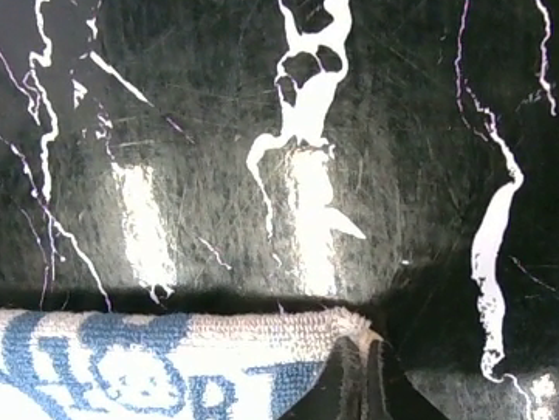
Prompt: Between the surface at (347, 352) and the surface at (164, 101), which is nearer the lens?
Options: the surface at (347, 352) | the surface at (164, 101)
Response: the surface at (347, 352)

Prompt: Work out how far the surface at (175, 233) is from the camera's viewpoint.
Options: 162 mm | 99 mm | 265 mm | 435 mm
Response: 162 mm

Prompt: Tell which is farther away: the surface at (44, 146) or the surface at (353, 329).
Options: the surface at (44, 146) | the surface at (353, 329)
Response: the surface at (44, 146)

